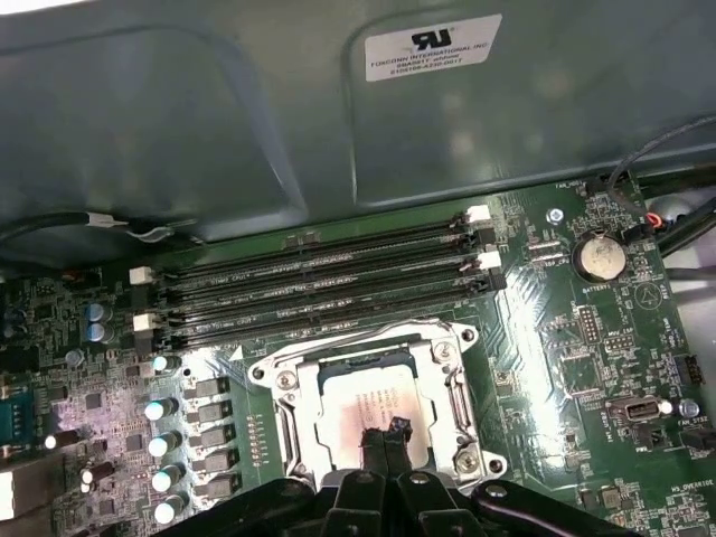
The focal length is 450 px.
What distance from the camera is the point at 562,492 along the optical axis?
0.616ft

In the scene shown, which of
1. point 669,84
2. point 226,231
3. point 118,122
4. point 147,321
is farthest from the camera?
point 226,231

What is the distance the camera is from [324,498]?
4.14 inches

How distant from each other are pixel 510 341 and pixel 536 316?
0.055 feet

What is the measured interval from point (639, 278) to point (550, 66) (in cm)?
12.9

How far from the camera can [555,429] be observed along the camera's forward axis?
0.192m

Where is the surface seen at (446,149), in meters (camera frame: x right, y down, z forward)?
(0.032, -0.045, 0.159)

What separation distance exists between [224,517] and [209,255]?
13.7 centimetres

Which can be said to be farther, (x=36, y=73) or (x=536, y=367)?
(x=536, y=367)

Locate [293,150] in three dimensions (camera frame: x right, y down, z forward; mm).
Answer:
(-20, -40, 141)

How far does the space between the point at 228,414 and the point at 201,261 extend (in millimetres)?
71

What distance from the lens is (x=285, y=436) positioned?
0.190 meters

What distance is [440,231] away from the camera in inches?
8.05

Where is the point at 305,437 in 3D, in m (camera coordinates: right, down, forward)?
(-0.022, 0.070, 0.188)

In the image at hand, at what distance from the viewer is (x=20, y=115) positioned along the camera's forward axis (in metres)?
0.103

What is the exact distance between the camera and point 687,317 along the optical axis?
8.42 inches

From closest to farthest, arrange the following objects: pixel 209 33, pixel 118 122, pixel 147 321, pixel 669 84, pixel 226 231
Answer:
pixel 209 33 → pixel 118 122 → pixel 669 84 → pixel 147 321 → pixel 226 231

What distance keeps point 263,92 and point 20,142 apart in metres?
0.065

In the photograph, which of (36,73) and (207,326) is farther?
(207,326)

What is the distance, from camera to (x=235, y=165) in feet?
0.478

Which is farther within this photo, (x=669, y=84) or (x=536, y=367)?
(x=536, y=367)

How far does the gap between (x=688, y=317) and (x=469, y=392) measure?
12.0cm

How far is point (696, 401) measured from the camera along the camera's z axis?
192mm
